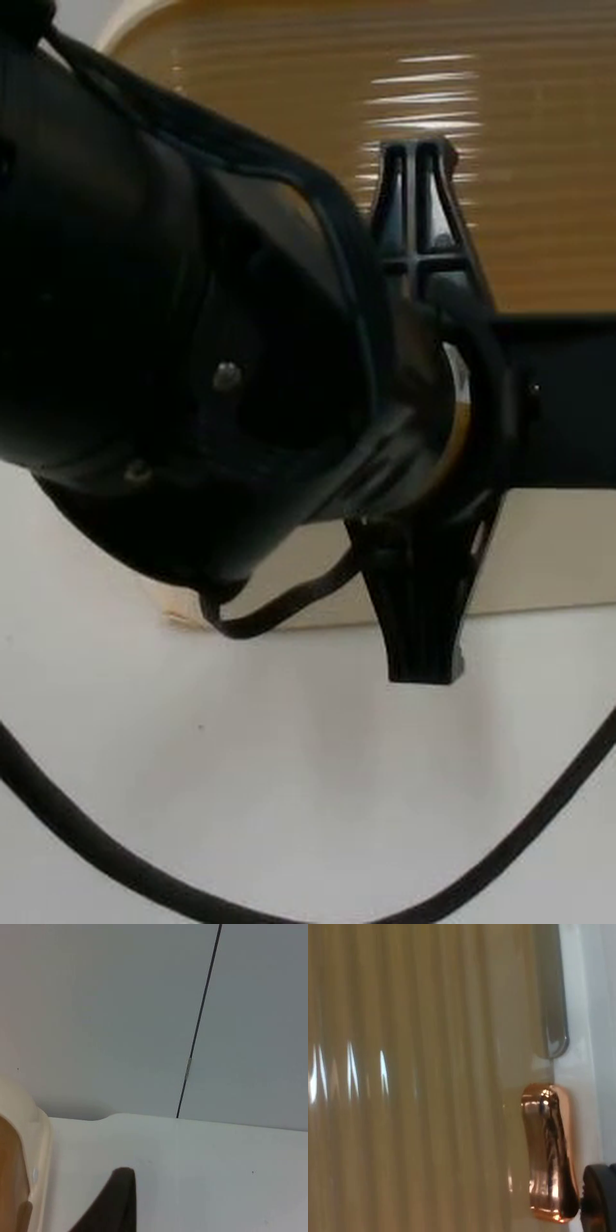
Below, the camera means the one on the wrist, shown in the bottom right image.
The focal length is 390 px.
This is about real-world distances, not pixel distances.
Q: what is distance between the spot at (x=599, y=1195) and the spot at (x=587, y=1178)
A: about 1.4cm
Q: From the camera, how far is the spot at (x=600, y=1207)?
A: about 10.0cm
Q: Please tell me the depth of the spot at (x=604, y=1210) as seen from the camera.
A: about 9.6cm
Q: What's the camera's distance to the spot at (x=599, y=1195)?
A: about 10.2cm
